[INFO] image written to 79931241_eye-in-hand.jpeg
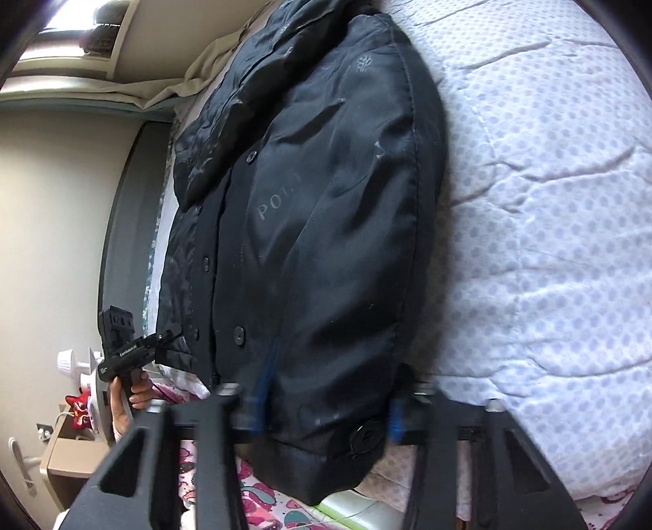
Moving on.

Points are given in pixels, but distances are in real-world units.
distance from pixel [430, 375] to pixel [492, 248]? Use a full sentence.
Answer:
The vector from pixel [430, 375] to pixel [492, 248] has a length of 0.060 meters.
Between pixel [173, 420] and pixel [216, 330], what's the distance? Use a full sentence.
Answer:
The direct distance between pixel [173, 420] and pixel [216, 330] works out to 0.156 meters.
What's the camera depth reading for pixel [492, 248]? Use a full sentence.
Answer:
The photo places pixel [492, 248] at a depth of 0.084 meters.
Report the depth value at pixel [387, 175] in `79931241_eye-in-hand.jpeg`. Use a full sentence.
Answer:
Relative to the camera, pixel [387, 175] in `79931241_eye-in-hand.jpeg` sits at a depth of 0.078 meters.
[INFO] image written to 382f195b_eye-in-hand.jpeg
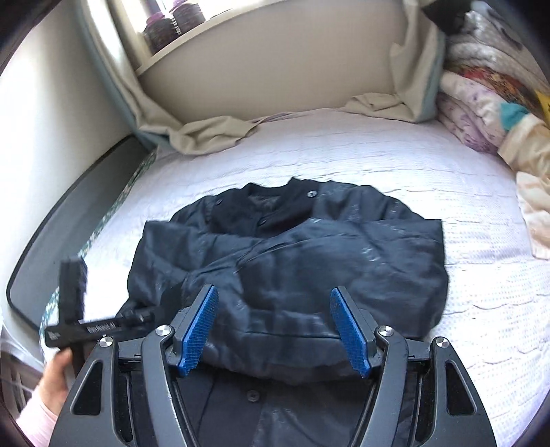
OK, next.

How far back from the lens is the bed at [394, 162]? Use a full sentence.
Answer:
The z-distance from the camera to the bed at [394, 162] is 0.381 meters.
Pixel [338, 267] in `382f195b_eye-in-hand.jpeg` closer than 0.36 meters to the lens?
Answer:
yes
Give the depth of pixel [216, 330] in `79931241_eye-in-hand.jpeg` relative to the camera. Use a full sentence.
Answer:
Relative to the camera, pixel [216, 330] in `79931241_eye-in-hand.jpeg` sits at a depth of 0.212 meters.
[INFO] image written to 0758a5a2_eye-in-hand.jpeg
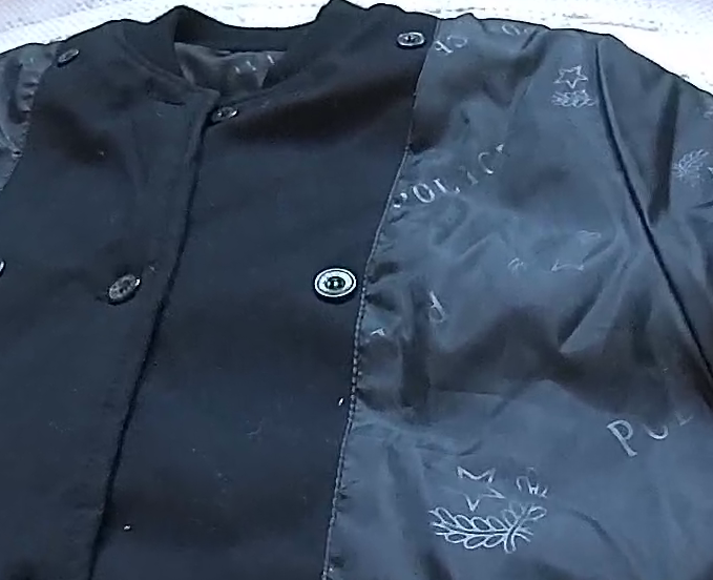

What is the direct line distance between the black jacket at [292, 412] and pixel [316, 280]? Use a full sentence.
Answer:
As the crow flies, the black jacket at [292, 412] to pixel [316, 280] is 0.054 meters.
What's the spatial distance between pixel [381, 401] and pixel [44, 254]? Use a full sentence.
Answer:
The Euclidean distance from pixel [381, 401] to pixel [44, 254] measures 0.157 meters.
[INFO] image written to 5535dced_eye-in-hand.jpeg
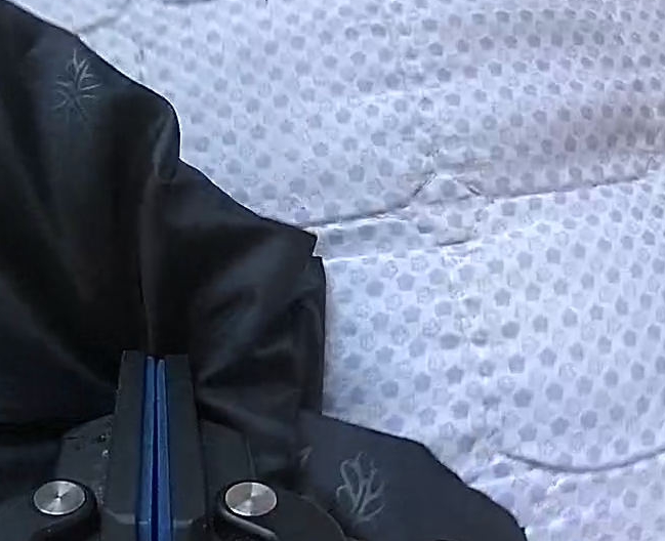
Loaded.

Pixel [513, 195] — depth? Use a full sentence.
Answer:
The distance from the camera to pixel [513, 195] comes out to 0.158 meters.
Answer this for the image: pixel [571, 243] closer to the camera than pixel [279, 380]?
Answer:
no
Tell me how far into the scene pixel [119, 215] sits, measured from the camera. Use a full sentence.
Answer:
From the lens, pixel [119, 215] is about 0.117 meters away.
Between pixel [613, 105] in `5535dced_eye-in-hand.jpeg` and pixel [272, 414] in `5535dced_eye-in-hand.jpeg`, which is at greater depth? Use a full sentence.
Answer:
Given pixel [613, 105] in `5535dced_eye-in-hand.jpeg` and pixel [272, 414] in `5535dced_eye-in-hand.jpeg`, the farther one from the lens is pixel [613, 105] in `5535dced_eye-in-hand.jpeg`.
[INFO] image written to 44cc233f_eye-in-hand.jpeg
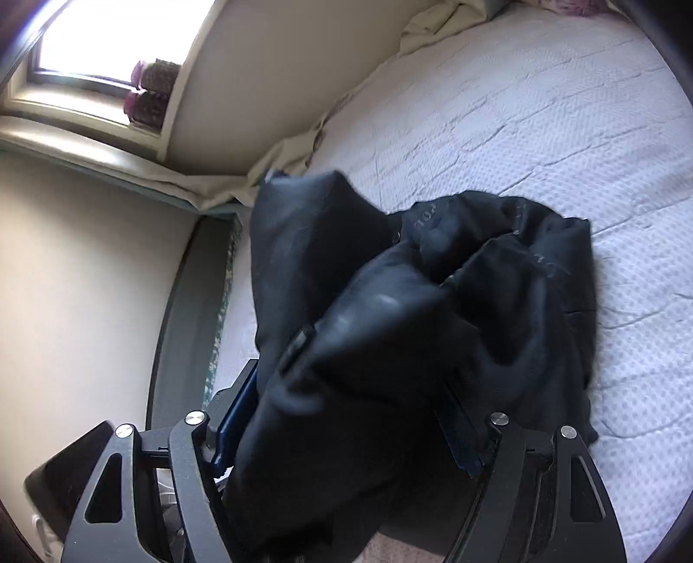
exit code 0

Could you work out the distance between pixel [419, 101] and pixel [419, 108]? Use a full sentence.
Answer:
The straight-line distance between pixel [419, 101] and pixel [419, 108] is 0.025 meters.
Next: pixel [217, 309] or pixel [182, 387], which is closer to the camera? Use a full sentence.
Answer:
Comparing pixel [217, 309] and pixel [182, 387], the smaller distance from the camera belongs to pixel [182, 387].
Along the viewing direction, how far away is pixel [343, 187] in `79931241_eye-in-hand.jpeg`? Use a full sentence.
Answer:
Seen from the camera, pixel [343, 187] in `79931241_eye-in-hand.jpeg` lies at a depth of 0.094 meters.
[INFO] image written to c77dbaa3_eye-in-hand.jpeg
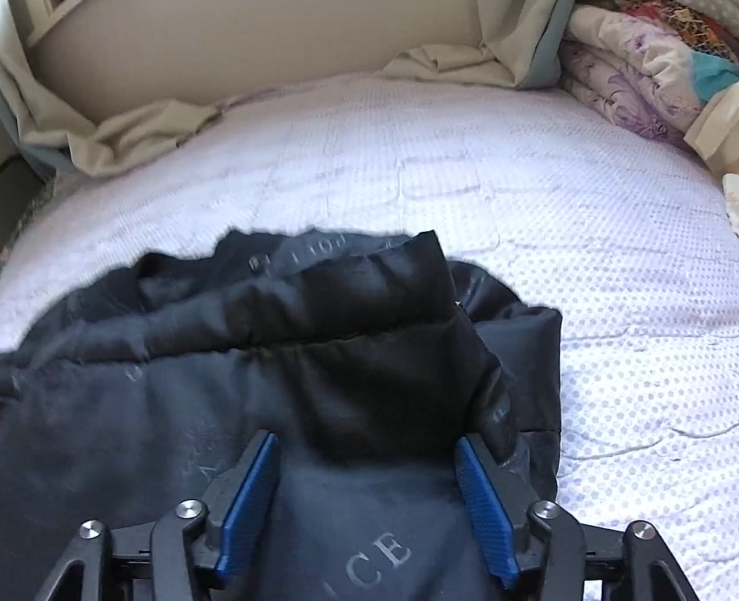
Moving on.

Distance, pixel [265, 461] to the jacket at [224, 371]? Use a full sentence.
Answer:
Measured in 3D, the distance from pixel [265, 461] to the jacket at [224, 371] is 0.044 meters.
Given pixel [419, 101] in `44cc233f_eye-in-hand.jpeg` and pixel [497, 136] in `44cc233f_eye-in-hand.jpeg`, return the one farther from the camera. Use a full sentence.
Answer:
Seen from the camera, of pixel [419, 101] in `44cc233f_eye-in-hand.jpeg` and pixel [497, 136] in `44cc233f_eye-in-hand.jpeg` the further one is pixel [419, 101] in `44cc233f_eye-in-hand.jpeg`.
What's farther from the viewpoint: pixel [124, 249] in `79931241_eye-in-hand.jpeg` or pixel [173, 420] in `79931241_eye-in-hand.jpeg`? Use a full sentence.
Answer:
In terms of distance to the camera, between pixel [124, 249] in `79931241_eye-in-hand.jpeg` and pixel [173, 420] in `79931241_eye-in-hand.jpeg` the larger belongs to pixel [124, 249] in `79931241_eye-in-hand.jpeg`.
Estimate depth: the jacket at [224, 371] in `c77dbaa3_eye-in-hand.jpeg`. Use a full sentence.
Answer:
Looking through the camera, the jacket at [224, 371] in `c77dbaa3_eye-in-hand.jpeg` is about 0.124 meters away.
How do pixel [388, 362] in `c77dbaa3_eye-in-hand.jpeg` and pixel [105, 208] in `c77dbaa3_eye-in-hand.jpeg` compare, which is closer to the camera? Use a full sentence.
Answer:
Of pixel [388, 362] in `c77dbaa3_eye-in-hand.jpeg` and pixel [105, 208] in `c77dbaa3_eye-in-hand.jpeg`, the camera is closer to pixel [388, 362] in `c77dbaa3_eye-in-hand.jpeg`.
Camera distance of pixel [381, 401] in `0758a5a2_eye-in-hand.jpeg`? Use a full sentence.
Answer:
The photo places pixel [381, 401] in `0758a5a2_eye-in-hand.jpeg` at a depth of 0.190 meters.
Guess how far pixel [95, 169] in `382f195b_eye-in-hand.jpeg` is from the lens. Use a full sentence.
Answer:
In camera coordinates, pixel [95, 169] in `382f195b_eye-in-hand.jpeg` has a depth of 0.735 meters.
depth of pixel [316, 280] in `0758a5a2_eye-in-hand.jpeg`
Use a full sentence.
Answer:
In camera coordinates, pixel [316, 280] in `0758a5a2_eye-in-hand.jpeg` has a depth of 0.228 meters.
